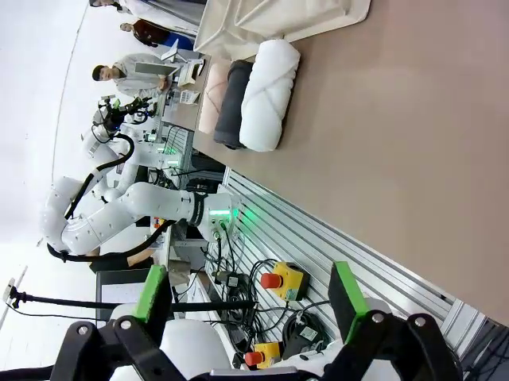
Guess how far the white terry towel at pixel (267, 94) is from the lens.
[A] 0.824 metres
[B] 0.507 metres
B
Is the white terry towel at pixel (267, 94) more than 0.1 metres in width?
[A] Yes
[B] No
B
